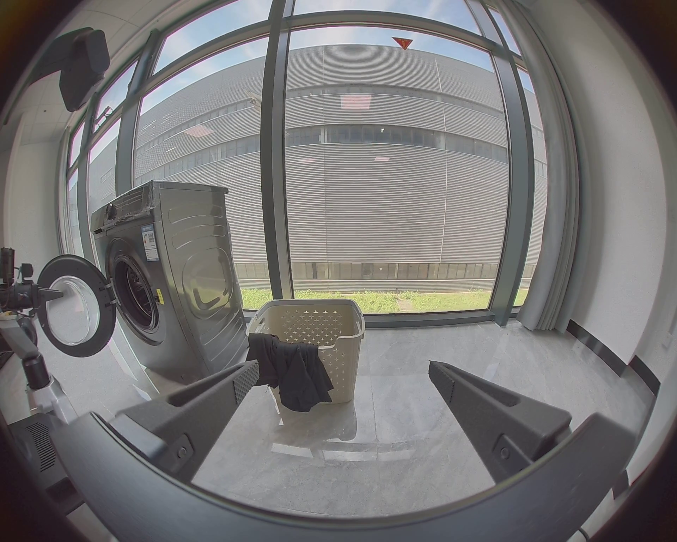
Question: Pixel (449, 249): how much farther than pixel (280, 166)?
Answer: It's 157 mm farther away.

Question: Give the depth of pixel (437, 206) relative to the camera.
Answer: About 942 mm.

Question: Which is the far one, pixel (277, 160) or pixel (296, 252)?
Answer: Pixel (296, 252), I'd say.

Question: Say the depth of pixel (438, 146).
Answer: The depth is 830 mm.

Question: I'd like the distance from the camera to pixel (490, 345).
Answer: About 851 mm from the camera.

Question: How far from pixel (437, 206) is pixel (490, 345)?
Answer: ~891 mm

